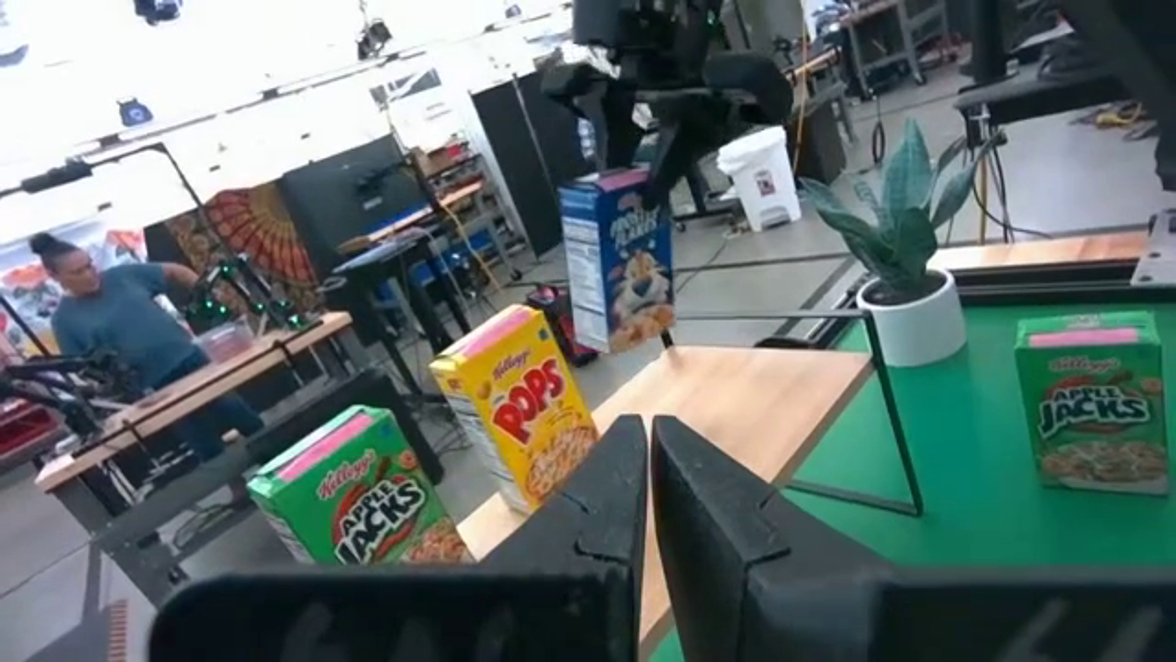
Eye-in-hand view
The breadth of the blue cereal box at [614, 230] is about 7.8 cm.
Looking through the camera, the green cereal box at [1088, 355] is about 37.9 cm away.
The camera sees the yellow cereal box at [504, 376] at a depth of 37.9 cm.
Based on the photo, the length of the blue cereal box at [614, 230] is estimated at 13.1 cm.
The green cereal box at [1088, 355] and the yellow cereal box at [504, 376] sit about 37.6 cm from each other.
Measured from the camera, the blue cereal box at [614, 230] is 41.5 cm away.
